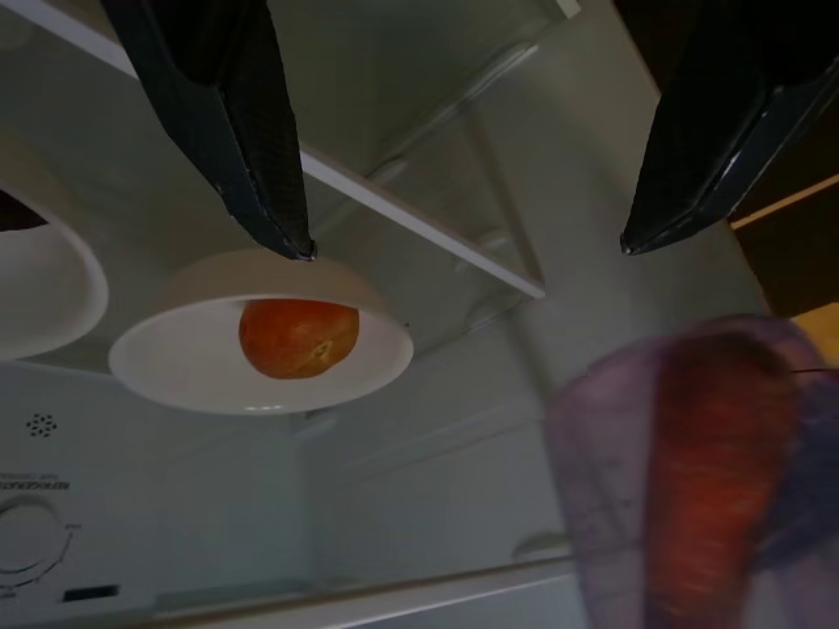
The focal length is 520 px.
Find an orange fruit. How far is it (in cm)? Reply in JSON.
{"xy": [298, 338], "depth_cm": 27.1}
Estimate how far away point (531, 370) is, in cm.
37.9
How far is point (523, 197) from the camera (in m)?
0.41
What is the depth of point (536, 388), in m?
0.37
